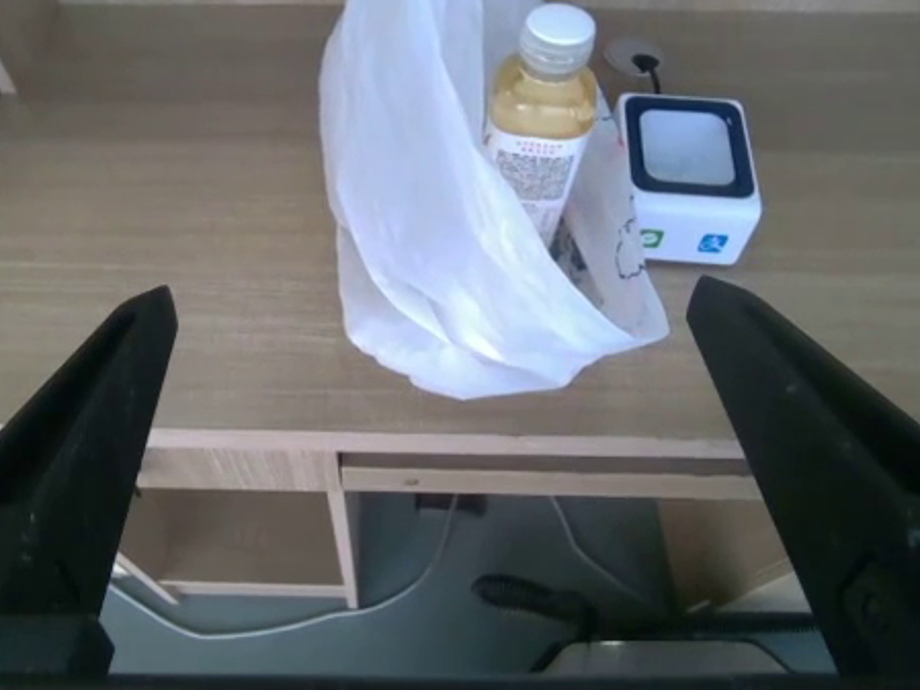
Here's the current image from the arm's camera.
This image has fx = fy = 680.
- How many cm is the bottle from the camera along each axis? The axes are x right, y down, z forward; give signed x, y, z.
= (10.1, -14.0, 37.7)
